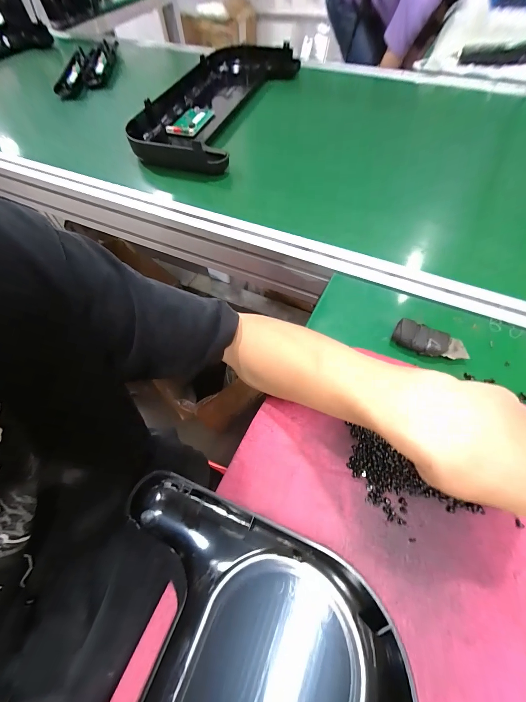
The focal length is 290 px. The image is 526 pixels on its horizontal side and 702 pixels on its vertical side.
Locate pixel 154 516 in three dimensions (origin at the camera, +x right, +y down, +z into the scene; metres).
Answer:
(-0.083, 0.126, 0.220)

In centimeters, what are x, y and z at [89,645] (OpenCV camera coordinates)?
(-19.4, 32.9, 32.2)

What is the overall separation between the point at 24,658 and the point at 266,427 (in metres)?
0.366

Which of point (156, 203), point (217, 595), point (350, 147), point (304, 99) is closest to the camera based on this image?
point (217, 595)

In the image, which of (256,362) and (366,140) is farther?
(366,140)

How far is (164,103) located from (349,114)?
454 millimetres

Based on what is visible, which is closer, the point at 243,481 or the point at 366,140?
the point at 243,481

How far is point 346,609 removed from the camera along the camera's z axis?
0.665ft

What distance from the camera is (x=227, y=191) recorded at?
1.652 ft

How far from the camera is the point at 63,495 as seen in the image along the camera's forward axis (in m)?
0.292

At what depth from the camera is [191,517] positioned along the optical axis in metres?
0.224

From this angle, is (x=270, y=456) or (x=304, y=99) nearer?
(x=270, y=456)

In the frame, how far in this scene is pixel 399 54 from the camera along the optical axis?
1.231m

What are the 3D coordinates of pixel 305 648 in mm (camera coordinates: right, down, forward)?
(29, 204, 198)

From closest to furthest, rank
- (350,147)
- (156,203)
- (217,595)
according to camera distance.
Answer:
(217,595) < (156,203) < (350,147)

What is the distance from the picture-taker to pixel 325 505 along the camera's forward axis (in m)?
0.233

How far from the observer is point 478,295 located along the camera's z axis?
0.344 m

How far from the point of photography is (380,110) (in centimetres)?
67.6

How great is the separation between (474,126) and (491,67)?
141mm

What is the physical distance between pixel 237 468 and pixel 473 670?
0.198 m

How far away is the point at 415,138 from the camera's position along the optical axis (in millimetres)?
720

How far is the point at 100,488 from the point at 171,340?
194mm

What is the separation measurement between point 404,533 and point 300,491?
8.4cm
